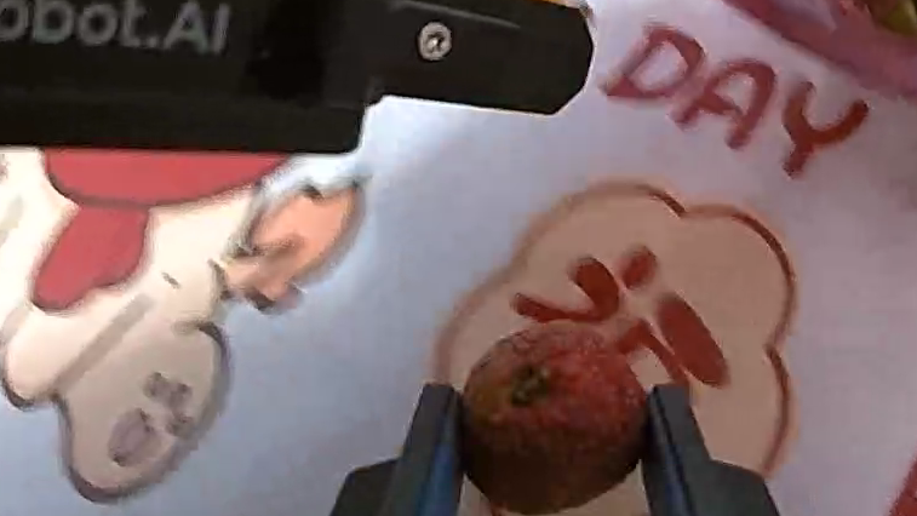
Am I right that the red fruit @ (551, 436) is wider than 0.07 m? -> Nope.
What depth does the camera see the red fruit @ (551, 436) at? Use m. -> The camera is 0.103 m from the red fruit @ (551, 436).
